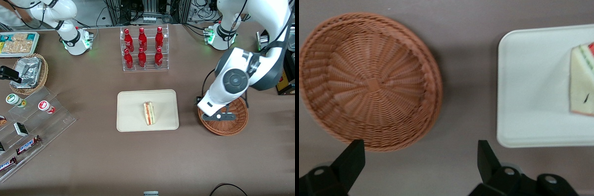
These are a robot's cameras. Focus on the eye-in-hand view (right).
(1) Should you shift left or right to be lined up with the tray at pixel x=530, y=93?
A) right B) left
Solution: A
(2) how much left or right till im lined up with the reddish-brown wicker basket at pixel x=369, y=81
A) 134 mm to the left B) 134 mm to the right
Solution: A
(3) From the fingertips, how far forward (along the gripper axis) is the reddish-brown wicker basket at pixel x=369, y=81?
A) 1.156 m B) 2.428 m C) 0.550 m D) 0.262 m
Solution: D
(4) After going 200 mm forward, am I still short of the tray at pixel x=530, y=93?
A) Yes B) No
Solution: A
